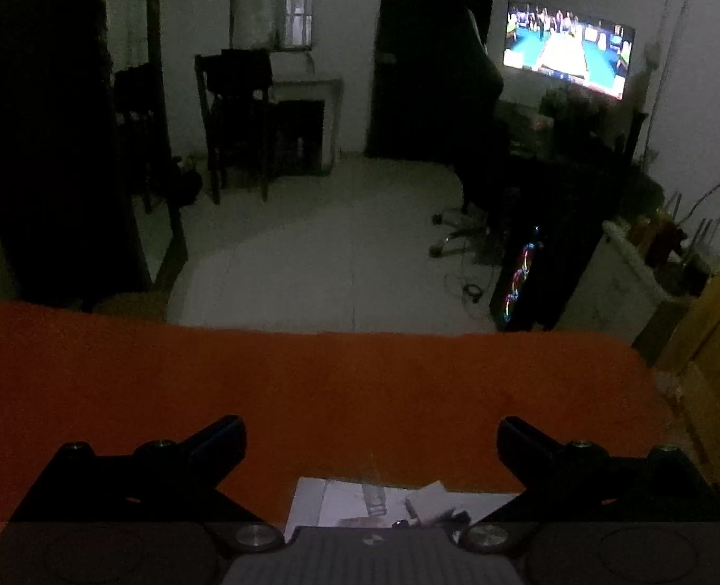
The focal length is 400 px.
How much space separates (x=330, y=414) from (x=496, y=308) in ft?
3.425

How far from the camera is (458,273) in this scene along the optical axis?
1.813 metres

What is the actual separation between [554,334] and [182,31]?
3.101 meters

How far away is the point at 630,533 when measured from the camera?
0.151 feet

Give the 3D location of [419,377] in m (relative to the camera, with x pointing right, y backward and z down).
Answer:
(0.115, -0.744, 0.163)

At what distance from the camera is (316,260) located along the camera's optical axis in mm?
1849

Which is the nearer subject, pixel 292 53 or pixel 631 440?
pixel 631 440

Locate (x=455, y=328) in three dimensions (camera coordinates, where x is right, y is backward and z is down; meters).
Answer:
(0.366, -1.490, 0.138)

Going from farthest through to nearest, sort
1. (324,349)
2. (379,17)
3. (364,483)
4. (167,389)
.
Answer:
1. (379,17)
2. (324,349)
3. (167,389)
4. (364,483)

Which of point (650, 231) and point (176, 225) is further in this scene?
point (176, 225)

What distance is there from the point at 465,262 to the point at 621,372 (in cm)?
118.4

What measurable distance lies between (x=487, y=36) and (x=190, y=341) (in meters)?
2.775

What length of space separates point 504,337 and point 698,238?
0.730 metres

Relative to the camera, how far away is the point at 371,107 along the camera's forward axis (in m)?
2.770

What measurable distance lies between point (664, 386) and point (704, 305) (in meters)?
0.227

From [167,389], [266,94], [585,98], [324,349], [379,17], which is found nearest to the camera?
[167,389]

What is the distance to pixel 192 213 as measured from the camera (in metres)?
2.209

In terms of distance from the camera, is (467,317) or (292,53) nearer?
(467,317)

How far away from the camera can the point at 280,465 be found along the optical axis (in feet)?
1.919

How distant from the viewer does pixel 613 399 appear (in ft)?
2.298

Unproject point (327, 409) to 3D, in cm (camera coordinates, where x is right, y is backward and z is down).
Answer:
(-5.9, -67.7, 20.7)

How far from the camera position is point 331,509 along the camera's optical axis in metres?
0.528

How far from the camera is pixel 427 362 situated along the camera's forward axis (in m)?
0.774
